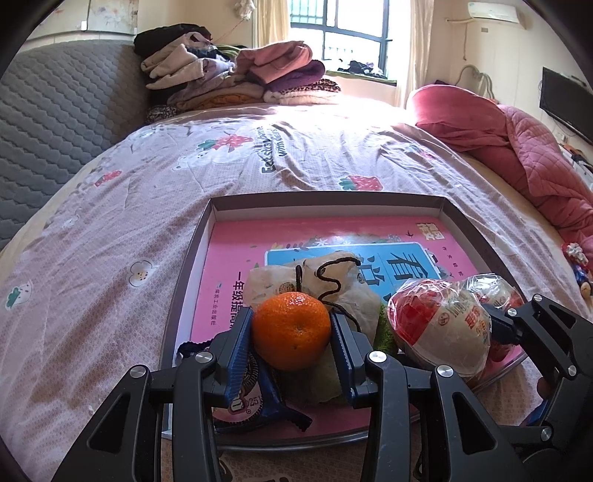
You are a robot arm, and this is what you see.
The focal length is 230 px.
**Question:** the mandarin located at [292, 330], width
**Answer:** The mandarin located at [292, 330] measures 38 mm across.

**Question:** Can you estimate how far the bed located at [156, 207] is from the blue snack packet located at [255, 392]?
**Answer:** Going straight from the blue snack packet located at [255, 392] to the bed located at [156, 207] covers 266 mm.

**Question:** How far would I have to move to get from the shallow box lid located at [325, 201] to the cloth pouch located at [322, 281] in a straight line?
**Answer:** Straight-line distance, the shallow box lid located at [325, 201] to the cloth pouch located at [322, 281]: 150 mm.

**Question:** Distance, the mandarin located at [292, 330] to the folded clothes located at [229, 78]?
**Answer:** The real-world distance between the mandarin located at [292, 330] and the folded clothes located at [229, 78] is approximately 1209 mm.

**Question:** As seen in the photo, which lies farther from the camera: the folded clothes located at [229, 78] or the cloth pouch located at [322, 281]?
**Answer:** Measured from the camera, the farther of the folded clothes located at [229, 78] and the cloth pouch located at [322, 281] is the folded clothes.

